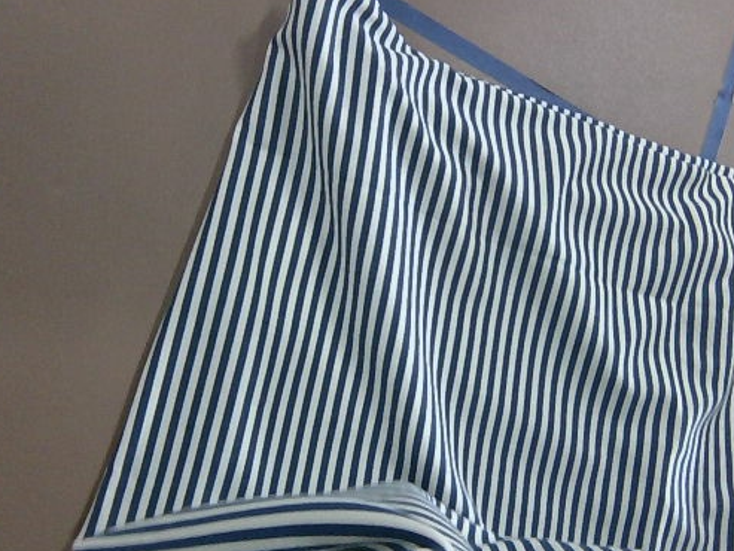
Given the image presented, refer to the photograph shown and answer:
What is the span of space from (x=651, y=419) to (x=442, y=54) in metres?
0.194

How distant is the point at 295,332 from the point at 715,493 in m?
0.217

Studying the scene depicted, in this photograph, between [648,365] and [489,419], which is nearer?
[489,419]

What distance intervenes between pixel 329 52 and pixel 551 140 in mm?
110

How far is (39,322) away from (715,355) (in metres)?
0.299

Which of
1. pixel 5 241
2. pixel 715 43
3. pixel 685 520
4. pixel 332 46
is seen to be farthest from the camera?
pixel 715 43

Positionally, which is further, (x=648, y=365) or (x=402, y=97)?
(x=648, y=365)

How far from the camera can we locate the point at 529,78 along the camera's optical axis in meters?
0.325

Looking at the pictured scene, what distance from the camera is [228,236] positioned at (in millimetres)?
277

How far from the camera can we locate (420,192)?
11.51 inches

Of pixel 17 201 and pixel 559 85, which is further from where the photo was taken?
pixel 559 85

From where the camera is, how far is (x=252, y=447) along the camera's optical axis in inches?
10.58

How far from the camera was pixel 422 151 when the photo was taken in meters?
0.291

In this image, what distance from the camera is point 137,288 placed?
27.0 cm

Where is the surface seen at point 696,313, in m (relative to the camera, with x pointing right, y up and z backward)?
(0.161, -0.019, -0.331)

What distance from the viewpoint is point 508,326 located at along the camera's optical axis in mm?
303

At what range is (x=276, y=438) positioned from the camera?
271 mm

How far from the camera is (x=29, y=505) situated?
0.253 meters

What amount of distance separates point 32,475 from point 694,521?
11.20 inches

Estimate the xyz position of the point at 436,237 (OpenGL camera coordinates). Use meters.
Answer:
(0.030, 0.016, -0.295)

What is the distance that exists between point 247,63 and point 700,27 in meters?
0.238

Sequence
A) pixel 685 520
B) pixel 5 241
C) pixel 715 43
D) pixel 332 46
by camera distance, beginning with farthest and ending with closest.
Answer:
pixel 715 43
pixel 685 520
pixel 332 46
pixel 5 241

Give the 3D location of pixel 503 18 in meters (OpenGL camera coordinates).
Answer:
(0.065, 0.121, -0.324)
